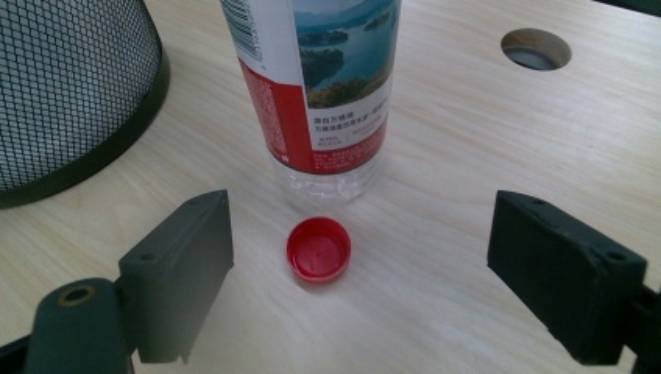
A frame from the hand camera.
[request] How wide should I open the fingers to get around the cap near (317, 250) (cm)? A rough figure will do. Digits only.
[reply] 3
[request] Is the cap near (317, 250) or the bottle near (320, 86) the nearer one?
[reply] bottle
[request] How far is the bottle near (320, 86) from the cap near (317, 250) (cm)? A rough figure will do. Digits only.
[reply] 9
